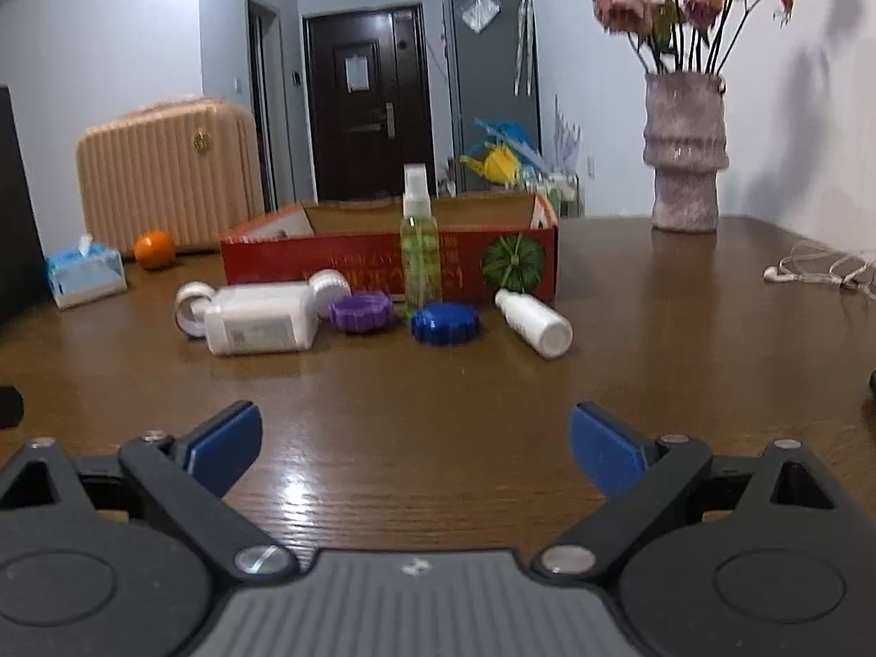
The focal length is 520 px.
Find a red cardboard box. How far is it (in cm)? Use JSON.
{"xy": [347, 256], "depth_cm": 48.4}
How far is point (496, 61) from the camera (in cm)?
308.0
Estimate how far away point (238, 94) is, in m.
3.327
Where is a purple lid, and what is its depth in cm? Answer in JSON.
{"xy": [361, 312], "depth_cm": 42.3}
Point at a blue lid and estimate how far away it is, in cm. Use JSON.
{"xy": [445, 323], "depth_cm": 39.7}
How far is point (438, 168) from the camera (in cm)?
501.4
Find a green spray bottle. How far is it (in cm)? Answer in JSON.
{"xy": [419, 242], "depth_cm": 43.2}
